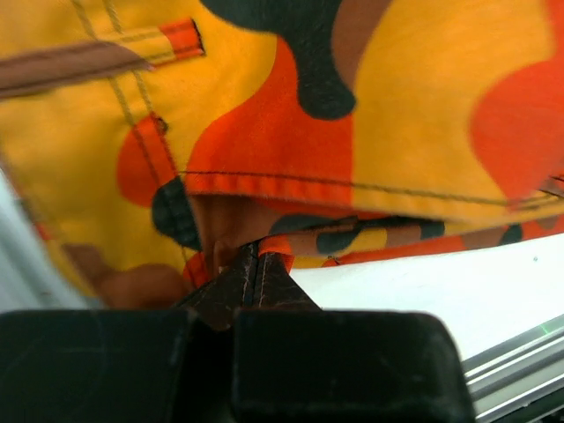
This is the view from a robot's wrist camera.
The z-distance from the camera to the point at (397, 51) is 0.127 metres.
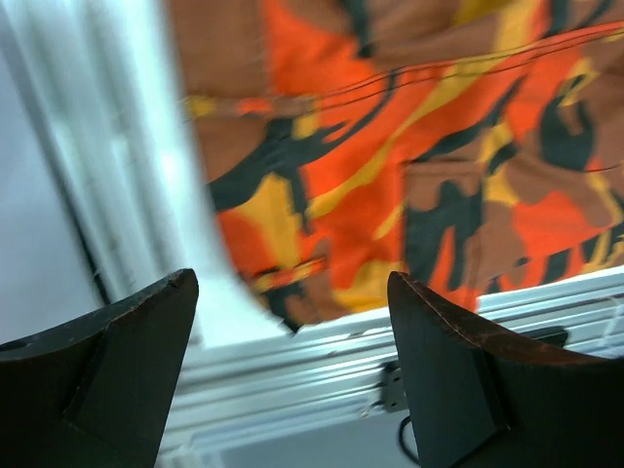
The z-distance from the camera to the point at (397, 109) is 0.212 metres.
